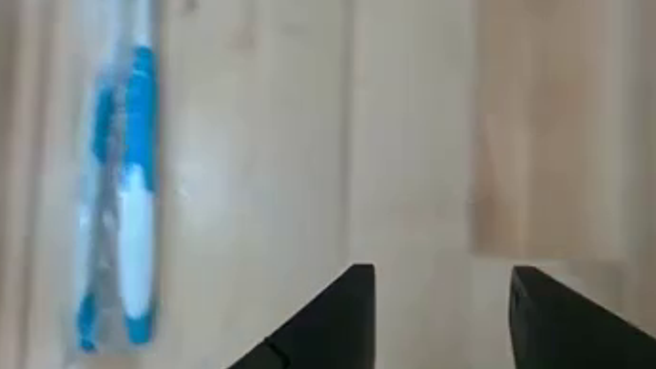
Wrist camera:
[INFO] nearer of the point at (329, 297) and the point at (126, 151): the point at (329, 297)
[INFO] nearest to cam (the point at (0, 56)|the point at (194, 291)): the point at (194, 291)
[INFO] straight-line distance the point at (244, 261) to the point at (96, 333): 8.4 centimetres
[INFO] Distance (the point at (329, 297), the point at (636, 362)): 4.2 centimetres
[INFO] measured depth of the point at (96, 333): 26.8 centimetres
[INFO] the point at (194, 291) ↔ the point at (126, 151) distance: 6.3 centimetres
